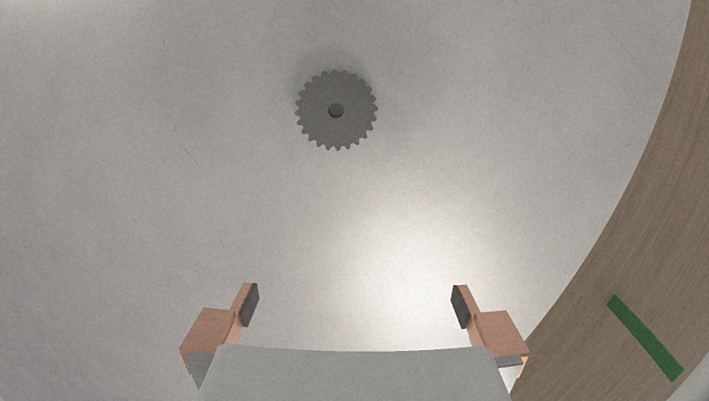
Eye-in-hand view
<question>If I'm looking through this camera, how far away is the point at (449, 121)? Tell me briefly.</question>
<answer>212 mm.</answer>
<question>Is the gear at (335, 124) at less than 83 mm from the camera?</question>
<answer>no</answer>
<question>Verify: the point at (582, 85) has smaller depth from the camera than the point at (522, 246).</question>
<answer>yes</answer>
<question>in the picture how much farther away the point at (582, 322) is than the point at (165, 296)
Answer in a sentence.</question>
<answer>My estimate is 1224 mm.</answer>
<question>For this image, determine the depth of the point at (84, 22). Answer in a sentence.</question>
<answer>The point at (84, 22) sits about 174 mm away.</answer>
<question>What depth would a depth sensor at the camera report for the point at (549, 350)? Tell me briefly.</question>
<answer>1549 mm or so.</answer>
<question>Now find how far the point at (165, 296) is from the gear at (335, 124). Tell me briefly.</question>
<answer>Somewhere around 219 mm.</answer>
